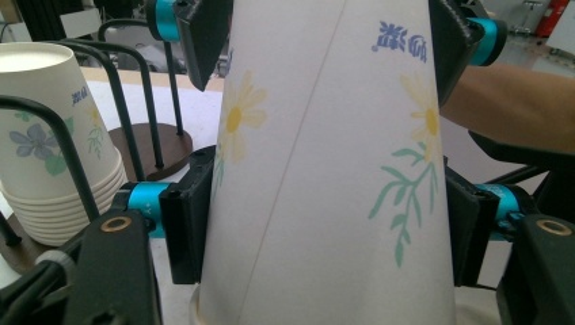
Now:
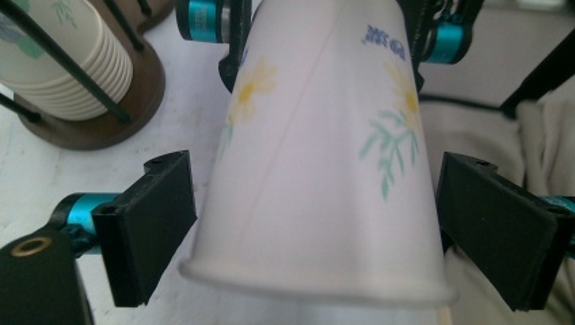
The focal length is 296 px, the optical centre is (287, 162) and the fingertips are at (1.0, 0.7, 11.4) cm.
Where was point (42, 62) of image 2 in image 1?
[57, 181]
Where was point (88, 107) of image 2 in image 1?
[75, 232]
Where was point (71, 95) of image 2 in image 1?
[66, 215]
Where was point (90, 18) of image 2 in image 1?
[114, 155]
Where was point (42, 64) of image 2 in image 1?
[56, 182]
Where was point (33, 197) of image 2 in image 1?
out of view
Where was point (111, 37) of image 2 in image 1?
[125, 174]
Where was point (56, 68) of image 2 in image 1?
[68, 187]
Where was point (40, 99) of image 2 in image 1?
[32, 217]
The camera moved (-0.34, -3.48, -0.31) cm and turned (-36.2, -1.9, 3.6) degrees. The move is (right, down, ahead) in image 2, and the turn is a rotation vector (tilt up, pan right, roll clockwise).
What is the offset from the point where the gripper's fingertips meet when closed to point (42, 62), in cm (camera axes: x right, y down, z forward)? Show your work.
In image 1: (57, 181)
Lens distortion: small
With the camera's turn undone = (57, 181) rotated by (36.2, 1.9, -3.6) degrees = (33, -6)
Parallax in y = -6 - 62 = -68 px
Pixels from centre = -6 - 162 = -168 px
Depth = (focal length × move down - pixels from centre × move ahead) / parallax = (296 × (-3.48) - (-168) × (-0.31)) / (-68) = (-1030.08 - 52.08) / (-68) = -1082.16 / (-68) = 15.9 cm
Right of the camera = (x - centre x) × depth / focal length = (42 - 287) × 15.9 / 296 = -13.2 cm
Down from the camera = (y - centre y) × depth / focal length = (62 - 162) × 15.9 / 296 = -5.4 cm
From the fingertips = (right, down, depth) - fingertips = (-13.2, -5.4, 15.9) - (1.0, 0.7, 11.4) = (-14.2, -6.1, 4.5) cm
Between the fingers? no
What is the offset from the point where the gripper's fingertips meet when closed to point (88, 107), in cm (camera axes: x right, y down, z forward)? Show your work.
In image 1: (75, 232)
Lens distortion: small
With the camera's turn undone = (75, 232) rotated by (36.2, 1.9, -3.6) degrees = (80, 52)
Parallax in y = 52 - 107 = -55 px
Pixels from centre = 52 - 162 = -110 px
Depth = (focal length × move down - pixels from centre × move ahead) / parallax = (296 × (-3.48) - (-110) × (-0.31)) / (-55) = (-1030.08 - 34.1) / (-55) = -1064.18 / (-55) = 19.3 cm
Right of the camera = (x - centre x) × depth / focal length = (88 - 287) × 19.3 / 296 = -13.0 cm
Down from the camera = (y - centre y) × depth / focal length = (107 - 162) × 19.3 / 296 = -3.6 cm
From the fingertips = (right, down, depth) - fingertips = (-13.0, -3.6, 19.3) - (1.0, 0.7, 11.4) = (-14.0, -4.3, 7.9) cm
Between the fingers? no
